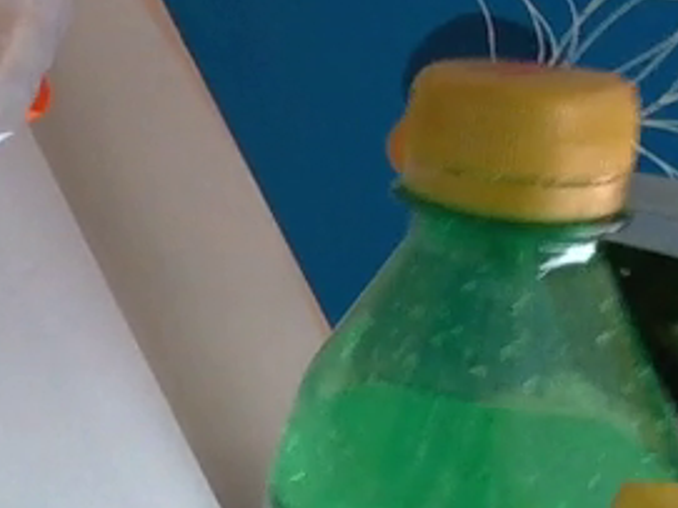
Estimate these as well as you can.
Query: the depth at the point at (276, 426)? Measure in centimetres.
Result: Approximately 82.0 centimetres.
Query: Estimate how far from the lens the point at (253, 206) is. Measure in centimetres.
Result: Approximately 78.6 centimetres.
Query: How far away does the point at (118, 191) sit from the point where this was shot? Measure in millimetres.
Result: Approximately 810 millimetres.
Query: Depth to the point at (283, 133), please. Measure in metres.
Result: Approximately 0.768 metres.
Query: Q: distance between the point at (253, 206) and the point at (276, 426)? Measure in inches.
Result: Approximately 7.2 inches.
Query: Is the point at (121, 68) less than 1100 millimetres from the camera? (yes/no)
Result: Yes.
